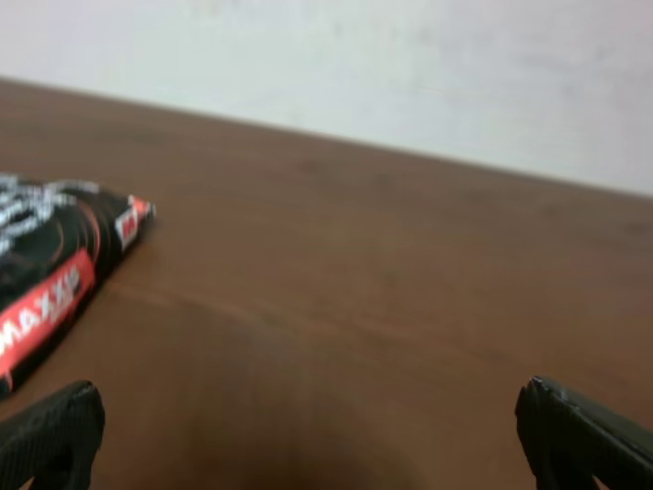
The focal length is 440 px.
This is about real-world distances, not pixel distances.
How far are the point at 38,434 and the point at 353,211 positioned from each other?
1.289ft

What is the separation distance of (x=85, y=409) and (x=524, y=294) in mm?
374

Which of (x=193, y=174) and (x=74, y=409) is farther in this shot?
(x=193, y=174)

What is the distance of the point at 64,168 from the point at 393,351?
361mm

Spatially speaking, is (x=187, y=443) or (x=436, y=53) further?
(x=436, y=53)

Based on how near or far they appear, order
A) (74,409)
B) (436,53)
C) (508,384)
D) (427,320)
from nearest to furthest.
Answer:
(74,409) < (508,384) < (427,320) < (436,53)

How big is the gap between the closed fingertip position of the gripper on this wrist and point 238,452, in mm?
164

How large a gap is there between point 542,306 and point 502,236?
0.343ft

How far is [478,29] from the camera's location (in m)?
0.51

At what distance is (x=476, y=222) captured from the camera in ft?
1.56

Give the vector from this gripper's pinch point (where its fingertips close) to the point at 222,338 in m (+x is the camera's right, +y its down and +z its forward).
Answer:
(-0.065, 0.028, 0.198)

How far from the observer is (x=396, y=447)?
0.827ft

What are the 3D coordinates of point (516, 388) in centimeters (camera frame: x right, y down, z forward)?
(12.9, 9.8, 30.4)

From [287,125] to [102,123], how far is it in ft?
0.75

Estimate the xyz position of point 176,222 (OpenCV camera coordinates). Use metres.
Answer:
(-0.133, -0.020, 0.386)

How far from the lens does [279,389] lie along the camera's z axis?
10.58 inches

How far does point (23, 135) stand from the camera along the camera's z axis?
467 mm

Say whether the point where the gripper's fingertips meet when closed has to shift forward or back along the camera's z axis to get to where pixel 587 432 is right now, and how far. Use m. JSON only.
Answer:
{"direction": "back", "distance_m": 0.020}

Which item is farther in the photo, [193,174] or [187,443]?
[193,174]

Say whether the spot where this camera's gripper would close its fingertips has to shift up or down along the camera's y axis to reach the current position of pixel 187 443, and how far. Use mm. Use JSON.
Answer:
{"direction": "down", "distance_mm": 72}

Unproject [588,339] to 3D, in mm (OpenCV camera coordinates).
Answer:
(209, 76, 357)

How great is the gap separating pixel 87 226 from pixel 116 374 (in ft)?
0.33

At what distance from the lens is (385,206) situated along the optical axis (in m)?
0.47

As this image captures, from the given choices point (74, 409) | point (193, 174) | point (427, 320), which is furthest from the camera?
point (193, 174)

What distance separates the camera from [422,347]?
318mm

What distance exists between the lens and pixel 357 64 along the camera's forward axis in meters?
0.54

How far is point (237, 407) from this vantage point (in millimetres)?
254
